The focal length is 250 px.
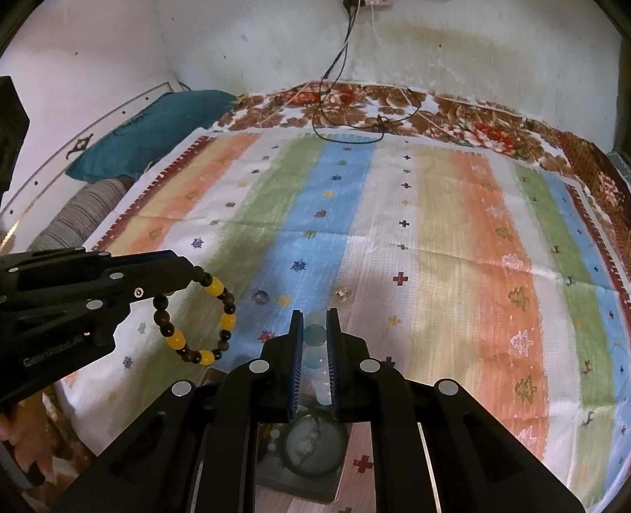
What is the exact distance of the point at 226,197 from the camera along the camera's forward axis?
488mm

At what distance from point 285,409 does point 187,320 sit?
0.292m

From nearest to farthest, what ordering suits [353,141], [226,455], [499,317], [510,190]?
1. [226,455]
2. [499,317]
3. [510,190]
4. [353,141]

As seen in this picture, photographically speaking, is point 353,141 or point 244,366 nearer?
point 244,366

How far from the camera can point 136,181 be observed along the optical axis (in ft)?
1.909

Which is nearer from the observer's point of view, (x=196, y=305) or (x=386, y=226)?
(x=196, y=305)

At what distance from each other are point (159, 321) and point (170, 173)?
665 millimetres

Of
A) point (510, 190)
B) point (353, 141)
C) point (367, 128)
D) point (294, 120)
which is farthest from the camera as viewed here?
point (294, 120)

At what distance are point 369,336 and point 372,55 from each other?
915mm

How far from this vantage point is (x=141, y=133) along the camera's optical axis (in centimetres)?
61.7

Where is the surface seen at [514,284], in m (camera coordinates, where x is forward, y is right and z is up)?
(0.285, 0.295, -0.041)

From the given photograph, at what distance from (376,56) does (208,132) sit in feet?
2.186

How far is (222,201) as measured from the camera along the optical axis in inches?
18.97

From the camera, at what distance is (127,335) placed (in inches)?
11.26

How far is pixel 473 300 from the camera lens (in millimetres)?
283

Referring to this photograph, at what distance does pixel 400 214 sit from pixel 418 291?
15.2cm

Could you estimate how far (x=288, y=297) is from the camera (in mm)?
323

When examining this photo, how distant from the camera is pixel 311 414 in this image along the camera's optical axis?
219 mm

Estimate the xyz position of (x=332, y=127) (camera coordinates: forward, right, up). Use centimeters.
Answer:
(67.7, 5.1, 38.3)

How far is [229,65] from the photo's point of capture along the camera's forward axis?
821 mm

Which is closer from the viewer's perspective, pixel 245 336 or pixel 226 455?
pixel 226 455

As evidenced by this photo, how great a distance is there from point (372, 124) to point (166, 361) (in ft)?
2.480

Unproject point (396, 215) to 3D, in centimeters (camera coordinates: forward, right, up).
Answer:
(40.3, 13.5, 6.9)
